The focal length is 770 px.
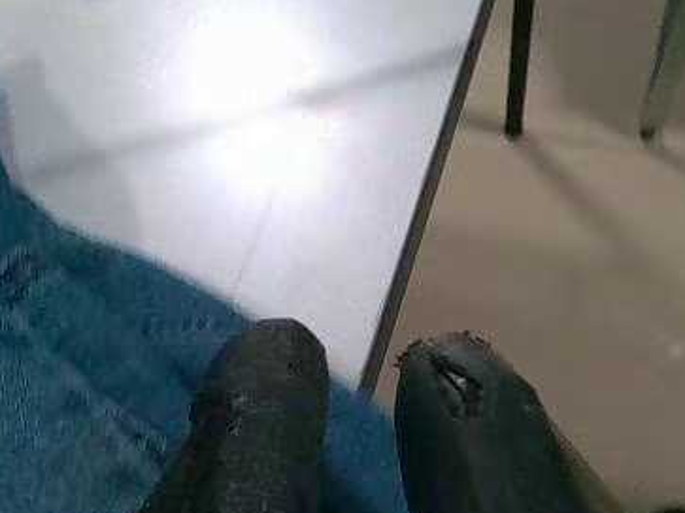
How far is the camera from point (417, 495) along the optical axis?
8.0cm

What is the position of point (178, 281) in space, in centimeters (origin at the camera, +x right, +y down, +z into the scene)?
(-4.2, 0.6, 19.2)

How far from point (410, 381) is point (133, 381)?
0.090m

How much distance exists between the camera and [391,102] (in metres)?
0.241

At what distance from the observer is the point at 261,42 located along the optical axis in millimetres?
258

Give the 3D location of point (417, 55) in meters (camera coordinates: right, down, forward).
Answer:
(0.023, -0.063, 0.249)

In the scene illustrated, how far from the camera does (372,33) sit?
255 mm

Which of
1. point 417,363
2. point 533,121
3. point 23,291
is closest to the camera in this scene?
point 417,363

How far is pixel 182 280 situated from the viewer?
0.632 feet

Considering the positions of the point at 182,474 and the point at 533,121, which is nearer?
the point at 182,474

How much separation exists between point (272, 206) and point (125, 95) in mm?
70

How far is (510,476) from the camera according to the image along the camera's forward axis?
65 millimetres

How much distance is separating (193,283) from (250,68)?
9.2 centimetres

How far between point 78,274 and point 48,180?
6.7cm

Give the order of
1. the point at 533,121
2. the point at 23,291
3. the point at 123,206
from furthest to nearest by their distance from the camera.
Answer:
the point at 533,121
the point at 123,206
the point at 23,291

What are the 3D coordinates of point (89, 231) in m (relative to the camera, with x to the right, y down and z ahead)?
(-0.076, -0.008, 0.226)

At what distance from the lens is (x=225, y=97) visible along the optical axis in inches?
9.80

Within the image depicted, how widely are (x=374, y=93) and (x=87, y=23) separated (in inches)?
4.27

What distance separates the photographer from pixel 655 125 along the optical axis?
995 mm

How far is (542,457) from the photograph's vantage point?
6.8cm

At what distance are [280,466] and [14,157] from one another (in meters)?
0.211

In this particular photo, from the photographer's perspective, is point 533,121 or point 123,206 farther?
point 533,121

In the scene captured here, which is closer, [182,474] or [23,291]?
[182,474]
